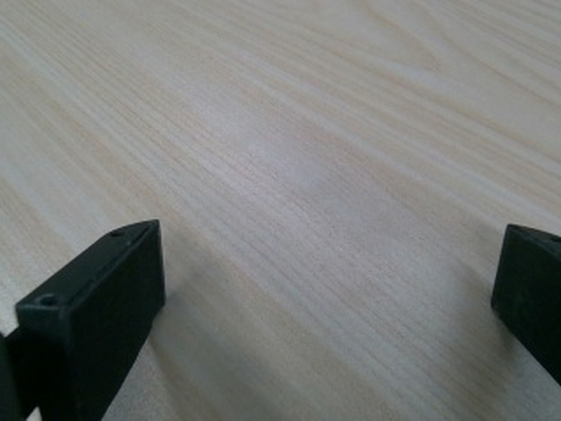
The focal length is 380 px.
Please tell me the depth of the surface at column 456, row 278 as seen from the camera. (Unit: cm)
10 cm

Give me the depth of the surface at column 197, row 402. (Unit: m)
0.09 m

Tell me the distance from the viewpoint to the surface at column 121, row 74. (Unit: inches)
6 in

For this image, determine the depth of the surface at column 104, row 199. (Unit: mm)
116 mm

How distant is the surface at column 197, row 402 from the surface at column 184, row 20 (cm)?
14 cm

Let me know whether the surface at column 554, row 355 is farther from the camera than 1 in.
Yes

